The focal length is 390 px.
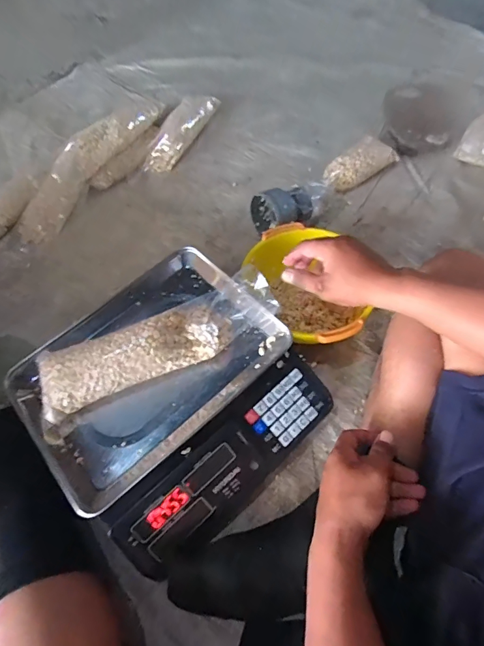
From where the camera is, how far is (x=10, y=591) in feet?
1.363

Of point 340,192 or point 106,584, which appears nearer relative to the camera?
point 106,584

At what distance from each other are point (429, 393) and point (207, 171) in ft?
2.260

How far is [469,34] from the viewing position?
3.871 ft

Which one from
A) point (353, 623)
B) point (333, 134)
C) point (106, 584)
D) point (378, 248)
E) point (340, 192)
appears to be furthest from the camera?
point (333, 134)

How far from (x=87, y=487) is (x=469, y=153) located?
962 mm

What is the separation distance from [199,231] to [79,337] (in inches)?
13.35

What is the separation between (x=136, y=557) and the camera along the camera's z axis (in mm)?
466

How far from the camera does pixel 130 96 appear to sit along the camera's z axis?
109.6 cm

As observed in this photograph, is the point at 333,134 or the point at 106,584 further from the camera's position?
the point at 333,134

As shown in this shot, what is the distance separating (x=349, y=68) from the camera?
3.571ft

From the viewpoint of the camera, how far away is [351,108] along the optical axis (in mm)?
989

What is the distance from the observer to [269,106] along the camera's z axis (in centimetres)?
103.4

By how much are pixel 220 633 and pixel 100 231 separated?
0.724 m

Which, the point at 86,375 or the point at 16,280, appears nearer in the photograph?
the point at 86,375

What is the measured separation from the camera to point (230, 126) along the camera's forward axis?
0.988 meters

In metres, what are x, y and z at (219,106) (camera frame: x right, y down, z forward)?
(-0.058, -0.556, 1.015)

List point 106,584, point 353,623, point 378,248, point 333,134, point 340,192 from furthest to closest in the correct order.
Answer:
point 333,134 > point 340,192 > point 378,248 > point 106,584 > point 353,623

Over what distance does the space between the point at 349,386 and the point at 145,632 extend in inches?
16.37

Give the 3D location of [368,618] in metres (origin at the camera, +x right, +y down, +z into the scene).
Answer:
(0.110, 0.258, 0.345)

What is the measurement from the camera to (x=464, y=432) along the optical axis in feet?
1.437

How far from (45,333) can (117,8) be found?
4.746ft

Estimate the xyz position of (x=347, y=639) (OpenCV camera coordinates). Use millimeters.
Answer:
(87, 261, 325)
